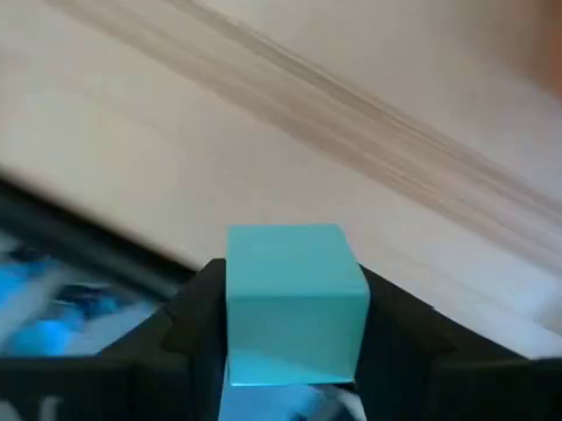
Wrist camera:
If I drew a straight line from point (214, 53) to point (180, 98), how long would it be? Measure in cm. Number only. 2.0
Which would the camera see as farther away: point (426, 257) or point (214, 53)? point (426, 257)
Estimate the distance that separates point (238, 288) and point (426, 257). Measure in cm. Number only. 11.1
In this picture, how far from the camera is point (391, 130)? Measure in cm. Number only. 14.2
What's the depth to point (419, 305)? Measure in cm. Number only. 7.7
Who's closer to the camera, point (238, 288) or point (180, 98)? point (238, 288)
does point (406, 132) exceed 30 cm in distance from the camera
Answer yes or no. no
